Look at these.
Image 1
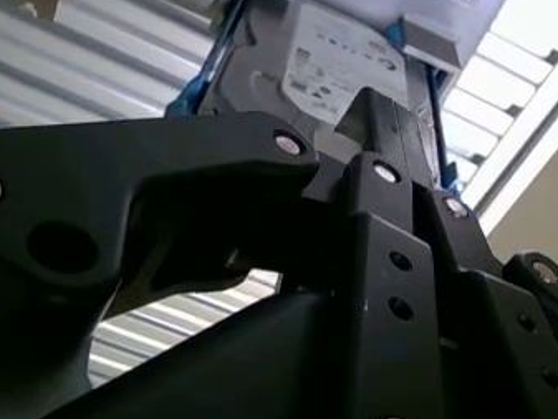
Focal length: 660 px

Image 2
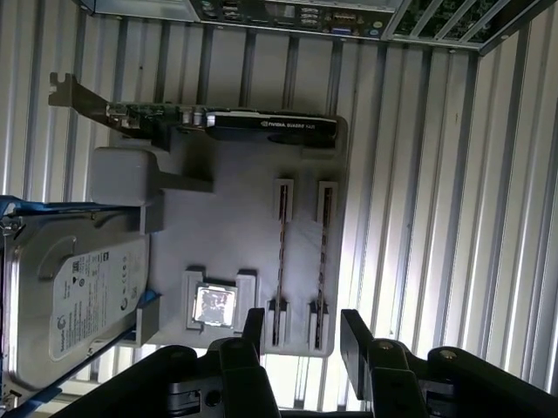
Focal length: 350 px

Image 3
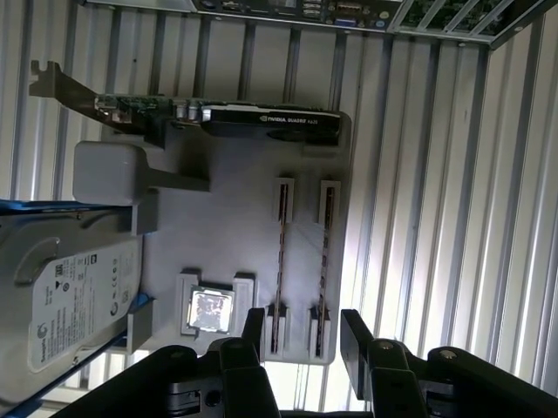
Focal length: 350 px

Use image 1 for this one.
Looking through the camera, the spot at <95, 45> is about three hundred eighty-six millimetres away.
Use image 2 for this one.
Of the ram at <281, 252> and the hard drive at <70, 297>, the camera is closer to the hard drive.
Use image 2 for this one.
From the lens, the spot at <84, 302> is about two hundred twenty millimetres away.
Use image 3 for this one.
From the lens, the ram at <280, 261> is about two hundred eighty-seven millimetres away.
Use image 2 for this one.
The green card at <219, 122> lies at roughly two hundred thirty-three millimetres from the camera.
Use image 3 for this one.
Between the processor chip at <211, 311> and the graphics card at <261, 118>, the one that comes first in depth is the graphics card.
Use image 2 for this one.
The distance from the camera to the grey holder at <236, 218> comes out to three hundred four millimetres.
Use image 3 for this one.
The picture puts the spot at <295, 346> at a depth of two hundred ninety-four millimetres.
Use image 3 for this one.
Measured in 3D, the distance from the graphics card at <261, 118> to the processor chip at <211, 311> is one hundred sixty-three millimetres.
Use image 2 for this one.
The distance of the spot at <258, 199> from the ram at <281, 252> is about fifty millimetres.
